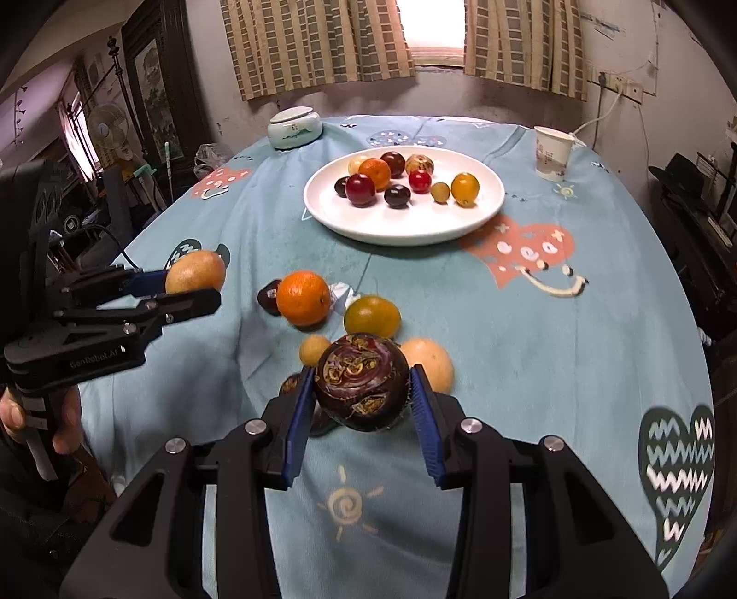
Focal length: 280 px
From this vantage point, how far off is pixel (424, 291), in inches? Around 9.8 in
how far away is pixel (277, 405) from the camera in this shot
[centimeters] Around 8.9 cm
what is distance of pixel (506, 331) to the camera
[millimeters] Around 210 mm
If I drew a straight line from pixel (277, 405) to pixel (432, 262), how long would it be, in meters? Around 0.219 m
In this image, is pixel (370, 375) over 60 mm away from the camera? Yep
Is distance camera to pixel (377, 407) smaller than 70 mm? Nope
